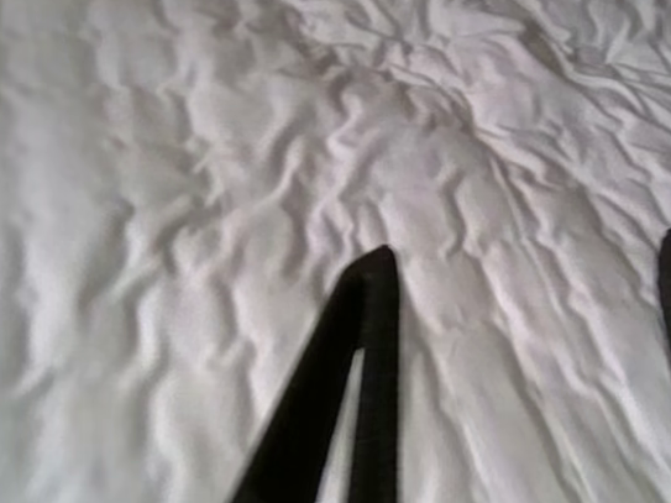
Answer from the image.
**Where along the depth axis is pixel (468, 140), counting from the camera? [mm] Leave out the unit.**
690

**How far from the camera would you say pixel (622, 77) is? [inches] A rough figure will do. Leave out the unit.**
30

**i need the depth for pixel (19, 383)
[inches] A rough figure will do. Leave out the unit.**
20

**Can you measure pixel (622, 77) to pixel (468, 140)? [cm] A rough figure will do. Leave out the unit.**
20

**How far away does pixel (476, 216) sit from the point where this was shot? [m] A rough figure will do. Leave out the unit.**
0.63

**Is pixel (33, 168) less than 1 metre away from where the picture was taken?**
Yes

